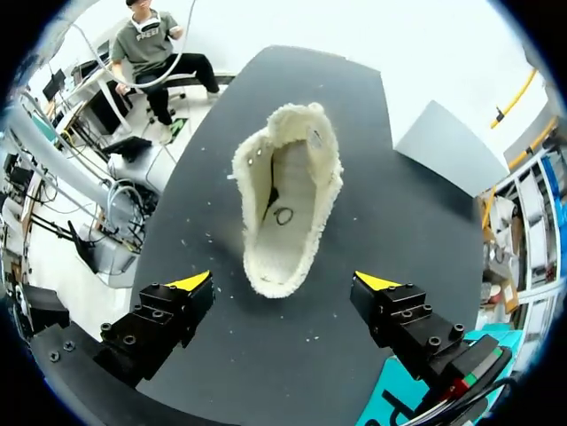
Q: What distance is the shoe at [285, 191] from the camera at? A rough figure will do.
A: ~10 inches
Q: Am I right that pixel [168, 281] is closer to the camera than pixel [291, 94], or not?
A: yes
Q: Depth of pixel [336, 330] from the viewer? A rough figure will do.
A: ~8 inches
